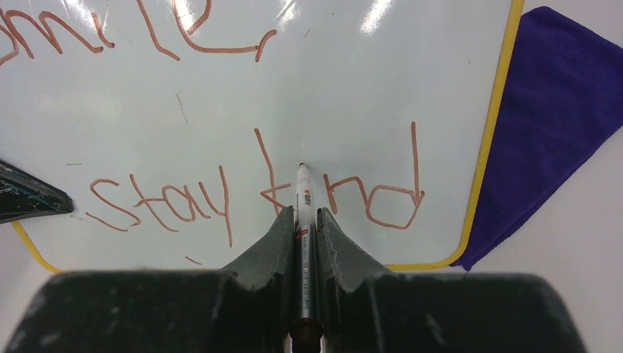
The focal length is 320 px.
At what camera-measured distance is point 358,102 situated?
0.19 meters

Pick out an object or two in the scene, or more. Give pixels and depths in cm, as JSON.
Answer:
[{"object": "marker", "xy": [303, 213], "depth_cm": 13.7}, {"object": "purple cloth", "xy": [558, 110], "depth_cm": 30.9}]

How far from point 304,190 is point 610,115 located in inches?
13.04

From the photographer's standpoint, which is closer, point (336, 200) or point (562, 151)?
point (336, 200)

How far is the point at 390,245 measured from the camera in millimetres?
246

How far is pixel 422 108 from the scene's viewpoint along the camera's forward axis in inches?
7.60

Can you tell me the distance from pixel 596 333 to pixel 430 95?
0.23 meters

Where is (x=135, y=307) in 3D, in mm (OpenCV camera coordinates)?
(-18, 13, 32)

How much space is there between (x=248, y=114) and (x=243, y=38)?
0.143 ft

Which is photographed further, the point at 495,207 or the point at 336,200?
the point at 495,207

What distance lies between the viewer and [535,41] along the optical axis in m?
0.34

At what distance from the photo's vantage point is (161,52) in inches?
7.13

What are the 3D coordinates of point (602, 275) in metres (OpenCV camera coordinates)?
(0.238, 0.080, 0.257)

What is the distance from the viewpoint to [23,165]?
22.0 cm

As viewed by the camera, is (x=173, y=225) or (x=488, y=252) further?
(x=488, y=252)

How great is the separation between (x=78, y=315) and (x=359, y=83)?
0.18 metres

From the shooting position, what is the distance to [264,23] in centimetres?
17.2

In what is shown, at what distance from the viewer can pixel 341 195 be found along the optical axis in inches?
8.86
